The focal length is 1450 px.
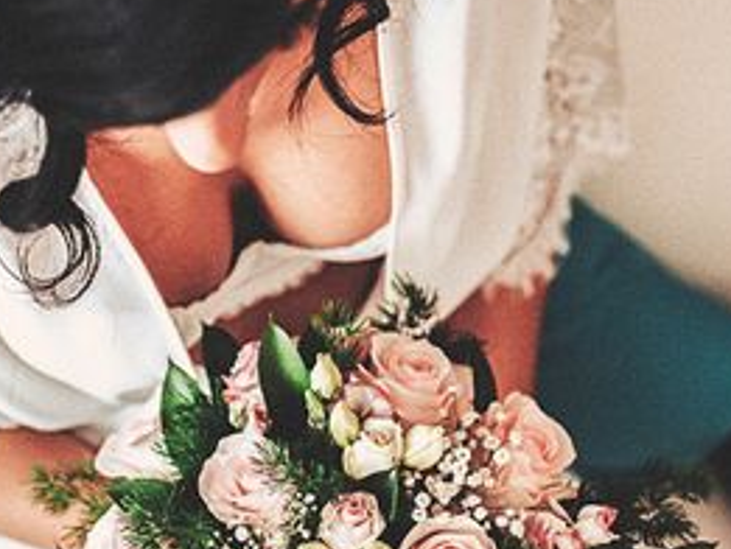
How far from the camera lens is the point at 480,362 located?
3.12 feet

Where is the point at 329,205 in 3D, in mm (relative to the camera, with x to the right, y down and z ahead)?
(-29, -54, 1147)

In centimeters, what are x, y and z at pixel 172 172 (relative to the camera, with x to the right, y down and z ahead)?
(-15, -8, 108)

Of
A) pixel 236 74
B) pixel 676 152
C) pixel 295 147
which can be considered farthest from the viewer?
pixel 676 152

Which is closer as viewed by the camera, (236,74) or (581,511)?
(236,74)

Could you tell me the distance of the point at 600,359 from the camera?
54.7 inches

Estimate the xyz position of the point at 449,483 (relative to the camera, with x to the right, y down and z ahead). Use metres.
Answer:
(0.05, 0.11, 0.80)

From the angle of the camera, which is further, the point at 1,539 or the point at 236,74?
the point at 1,539

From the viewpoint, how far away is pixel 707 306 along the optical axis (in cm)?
140

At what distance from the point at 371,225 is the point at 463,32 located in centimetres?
18

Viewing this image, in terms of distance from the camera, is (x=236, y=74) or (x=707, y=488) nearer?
(x=236, y=74)

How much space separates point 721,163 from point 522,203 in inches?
9.6

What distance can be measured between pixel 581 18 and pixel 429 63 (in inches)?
7.3

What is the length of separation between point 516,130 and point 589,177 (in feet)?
0.76

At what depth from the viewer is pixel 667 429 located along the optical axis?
1.39m

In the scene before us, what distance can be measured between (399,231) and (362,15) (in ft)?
0.75

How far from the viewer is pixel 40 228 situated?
962 mm

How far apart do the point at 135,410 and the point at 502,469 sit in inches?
20.3

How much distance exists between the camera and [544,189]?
4.20 ft

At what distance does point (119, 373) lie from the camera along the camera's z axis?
3.79ft

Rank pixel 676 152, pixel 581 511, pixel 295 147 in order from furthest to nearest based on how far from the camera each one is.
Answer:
pixel 676 152 > pixel 295 147 > pixel 581 511

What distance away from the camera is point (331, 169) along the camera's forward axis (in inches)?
44.3

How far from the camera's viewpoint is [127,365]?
1.14 meters
